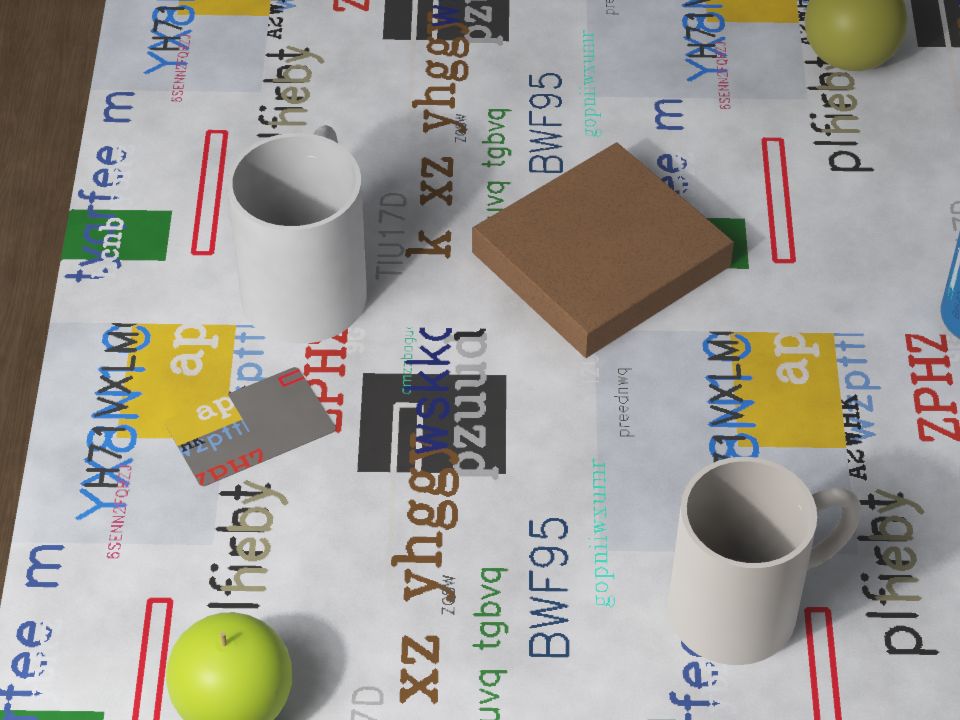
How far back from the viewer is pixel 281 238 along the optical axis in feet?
4.172

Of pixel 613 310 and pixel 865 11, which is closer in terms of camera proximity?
pixel 613 310

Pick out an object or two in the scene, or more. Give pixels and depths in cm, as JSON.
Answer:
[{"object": "mug", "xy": [303, 261], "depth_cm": 128.7}]

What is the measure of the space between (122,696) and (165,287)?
0.285 meters

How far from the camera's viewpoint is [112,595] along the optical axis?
123.1 cm

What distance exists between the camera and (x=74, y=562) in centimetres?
124.4

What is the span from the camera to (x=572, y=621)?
48.10 inches

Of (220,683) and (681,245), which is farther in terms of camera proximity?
(681,245)

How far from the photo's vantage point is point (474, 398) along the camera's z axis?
1.318 meters

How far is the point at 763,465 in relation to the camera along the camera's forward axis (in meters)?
1.175

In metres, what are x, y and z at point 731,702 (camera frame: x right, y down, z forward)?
(0.133, 0.181, 1.191)

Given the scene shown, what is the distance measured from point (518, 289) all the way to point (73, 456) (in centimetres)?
28.3

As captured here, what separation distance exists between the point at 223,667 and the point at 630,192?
0.425 m

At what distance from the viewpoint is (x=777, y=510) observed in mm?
1196

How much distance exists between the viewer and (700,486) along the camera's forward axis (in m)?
1.176

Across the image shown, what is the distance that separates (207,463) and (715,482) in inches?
11.70

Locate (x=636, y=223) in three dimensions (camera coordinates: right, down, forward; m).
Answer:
(0.095, -0.083, 1.373)

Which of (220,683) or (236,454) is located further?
(236,454)
